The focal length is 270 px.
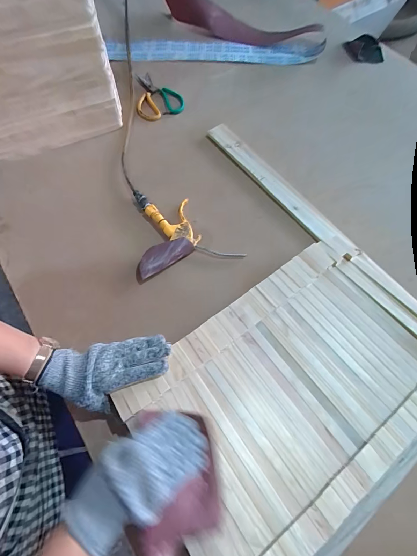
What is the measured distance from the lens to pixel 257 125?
76.3cm

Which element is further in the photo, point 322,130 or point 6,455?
point 322,130

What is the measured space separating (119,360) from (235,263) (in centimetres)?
28.5

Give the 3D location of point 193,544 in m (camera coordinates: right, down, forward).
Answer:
(-0.017, 0.313, 0.322)

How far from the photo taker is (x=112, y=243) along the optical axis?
55.8 centimetres

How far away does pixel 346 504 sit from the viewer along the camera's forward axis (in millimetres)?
334

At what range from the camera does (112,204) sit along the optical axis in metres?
0.609

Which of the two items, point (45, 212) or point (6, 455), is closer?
point (6, 455)

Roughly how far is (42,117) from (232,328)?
608 millimetres

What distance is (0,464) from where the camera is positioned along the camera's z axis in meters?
0.337

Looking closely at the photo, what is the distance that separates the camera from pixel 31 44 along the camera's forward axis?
499 millimetres

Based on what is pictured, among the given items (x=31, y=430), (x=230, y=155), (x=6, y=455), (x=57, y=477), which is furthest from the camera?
(x=230, y=155)

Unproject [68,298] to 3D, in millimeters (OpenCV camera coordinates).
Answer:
(-258, 38, 507)

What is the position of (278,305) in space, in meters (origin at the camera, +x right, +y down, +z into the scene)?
(0.121, 0.047, 0.471)

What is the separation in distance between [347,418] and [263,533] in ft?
0.588

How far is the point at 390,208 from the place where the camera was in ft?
1.981

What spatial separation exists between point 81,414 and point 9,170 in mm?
557

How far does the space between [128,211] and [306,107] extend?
1.872 feet

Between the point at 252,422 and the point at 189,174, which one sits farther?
the point at 189,174

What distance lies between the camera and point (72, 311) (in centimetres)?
50.3

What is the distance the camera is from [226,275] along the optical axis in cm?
54.9

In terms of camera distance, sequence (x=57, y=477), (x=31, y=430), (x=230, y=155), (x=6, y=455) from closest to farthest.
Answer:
(x=6, y=455), (x=31, y=430), (x=57, y=477), (x=230, y=155)

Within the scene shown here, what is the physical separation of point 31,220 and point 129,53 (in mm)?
689
